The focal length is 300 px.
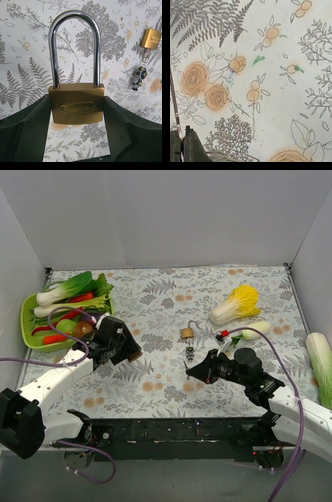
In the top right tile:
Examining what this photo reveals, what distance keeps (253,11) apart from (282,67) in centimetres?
7.2

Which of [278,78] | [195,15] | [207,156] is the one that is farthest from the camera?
[195,15]

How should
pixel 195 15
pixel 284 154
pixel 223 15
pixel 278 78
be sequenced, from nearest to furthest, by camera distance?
pixel 284 154 < pixel 278 78 < pixel 223 15 < pixel 195 15

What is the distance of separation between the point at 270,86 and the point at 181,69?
0.119m

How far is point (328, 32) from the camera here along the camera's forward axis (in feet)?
0.869

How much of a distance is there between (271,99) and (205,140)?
0.262ft

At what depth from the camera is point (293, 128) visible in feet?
0.838

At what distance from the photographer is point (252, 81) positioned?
0.289m

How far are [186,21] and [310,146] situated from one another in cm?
21.0

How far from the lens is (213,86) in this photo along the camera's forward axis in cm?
31.1

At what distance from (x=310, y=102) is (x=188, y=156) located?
0.543 feet

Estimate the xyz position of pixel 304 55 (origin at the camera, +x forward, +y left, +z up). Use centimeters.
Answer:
(27.0, -4.3, 2.1)

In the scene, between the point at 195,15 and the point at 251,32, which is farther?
the point at 195,15

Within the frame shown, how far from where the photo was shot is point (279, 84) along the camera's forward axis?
274 millimetres

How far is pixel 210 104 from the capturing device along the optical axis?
0.307m

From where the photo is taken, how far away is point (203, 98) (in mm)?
314

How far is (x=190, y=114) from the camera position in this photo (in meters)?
0.317

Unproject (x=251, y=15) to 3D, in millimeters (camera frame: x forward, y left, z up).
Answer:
(312, 1, 65)

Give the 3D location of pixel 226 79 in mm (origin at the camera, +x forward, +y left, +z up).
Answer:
(306, 25, 2)

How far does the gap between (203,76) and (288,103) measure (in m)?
0.103

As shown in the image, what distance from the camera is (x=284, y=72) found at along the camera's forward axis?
10.81 inches

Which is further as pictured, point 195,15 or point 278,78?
point 195,15

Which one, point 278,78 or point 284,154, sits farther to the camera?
point 278,78
